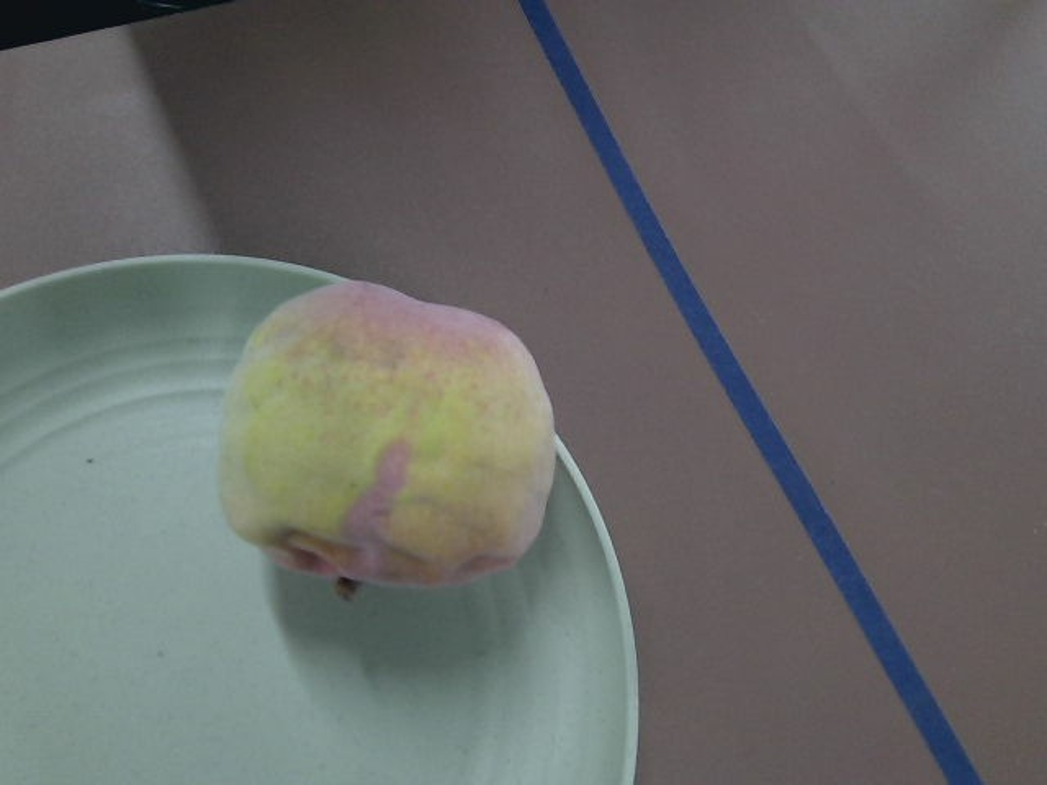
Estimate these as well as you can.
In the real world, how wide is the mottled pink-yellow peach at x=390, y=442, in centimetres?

Approximately 7.5 cm.

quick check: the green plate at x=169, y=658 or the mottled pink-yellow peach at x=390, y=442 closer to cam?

Going with the mottled pink-yellow peach.

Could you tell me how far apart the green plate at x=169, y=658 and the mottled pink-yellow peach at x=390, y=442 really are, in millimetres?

About 101 mm apart.

